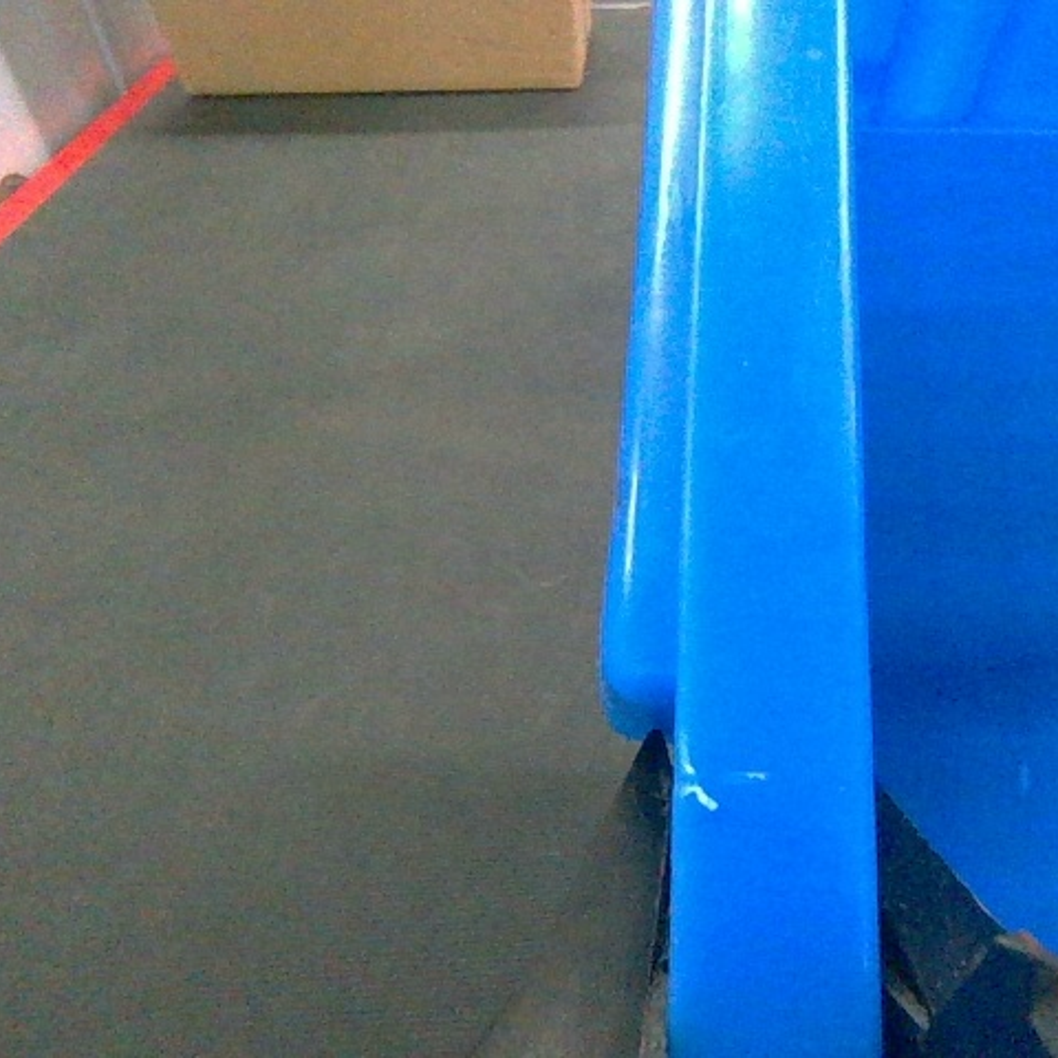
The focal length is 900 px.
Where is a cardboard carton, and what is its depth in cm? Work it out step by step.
Position in the image: (373, 45)
Endpoints: (170, 48), (587, 48)
Size in pixels = 587 - 170 = 417 px
Actual size ≈ 44.7 cm
Distance = focal length * actual size / size in pixels = 900 * 44.7 / 417 = 96.5 cm
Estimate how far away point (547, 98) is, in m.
0.97
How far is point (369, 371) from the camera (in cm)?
61.2
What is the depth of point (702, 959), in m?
0.07
